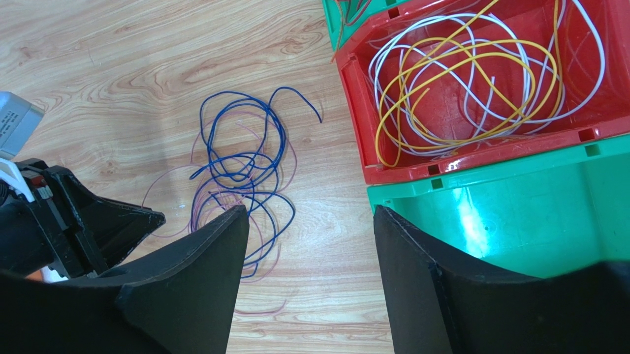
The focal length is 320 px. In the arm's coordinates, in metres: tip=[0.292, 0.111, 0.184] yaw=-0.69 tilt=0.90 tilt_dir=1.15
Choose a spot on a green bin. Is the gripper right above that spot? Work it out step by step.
Green bin: pixel (530, 212)
Going straight down, the gripper lands at: (366, 188)
Offset right in the image ≈ 0.139 m
Offset up in the image ≈ -0.018 m
Image right, in the arm's axes = (cos(yaw), sin(yaw)) = (cos(-0.69), sin(-0.69)) = (0.771, -0.637)
Image up, in the arm's axes = (-sin(yaw), cos(yaw)) = (0.637, 0.771)
Move = offset right * image right + offset up * image up = 0.139 * (0.771, -0.637) + (-0.018) * (0.637, 0.771) = (0.096, -0.102) m
New position = tip + move = (0.292, 0.111) + (0.096, -0.102) = (0.388, 0.009) m
Distance to move = sqrt(0.096^2 + (-0.102)^2) = 0.140 m
Lined up (within 0.02 m)? 0.140 >= 0.02, so no
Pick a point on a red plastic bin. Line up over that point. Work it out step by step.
Red plastic bin: pixel (532, 15)
Going straight down, the gripper lands at: (366, 188)
Offset right in the image ≈ 0.137 m
Offset up in the image ≈ 0.143 m
Image right, in the arm's axes = (cos(yaw), sin(yaw)) = (cos(-0.69), sin(-0.69)) = (0.771, -0.637)
Image up, in the arm's axes = (-sin(yaw), cos(yaw)) = (0.637, 0.771)
Move = offset right * image right + offset up * image up = 0.137 * (0.771, -0.637) + 0.143 * (0.637, 0.771) = (0.197, 0.023) m
New position = tip + move = (0.292, 0.111) + (0.197, 0.023) = (0.489, 0.134) m
Distance to move = sqrt(0.197^2 + 0.023^2) = 0.198 m
Lined up already (within 0.02 m)? 0.198 >= 0.02, so no
